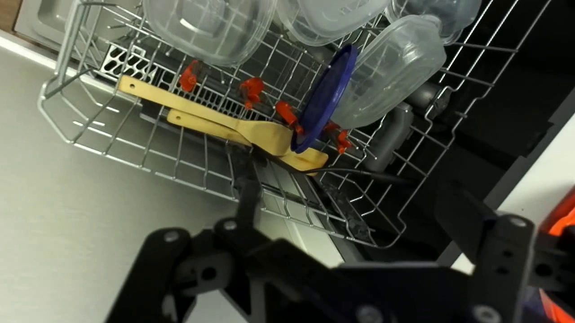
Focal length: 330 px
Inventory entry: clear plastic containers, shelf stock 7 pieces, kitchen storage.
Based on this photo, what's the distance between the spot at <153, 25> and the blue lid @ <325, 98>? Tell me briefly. roughly 26.7 centimeters
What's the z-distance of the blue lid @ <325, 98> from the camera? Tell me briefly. I'd estimate 49.6 centimeters.
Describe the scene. A wire dish rack holds several clear plastic containers, wooden utensils and a dark blue round item, with some small red pieces among the wires. A smooth grey surface lies on the left, and the dark parts of a gripper show along the bottom.
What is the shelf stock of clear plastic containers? 7 pieces
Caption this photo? Containers and wooden utensils in a dishwasher-style wire rack
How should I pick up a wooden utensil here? Grip it around the middle of its handle and lift it slowly so it doesn't catch on the rack's wires.
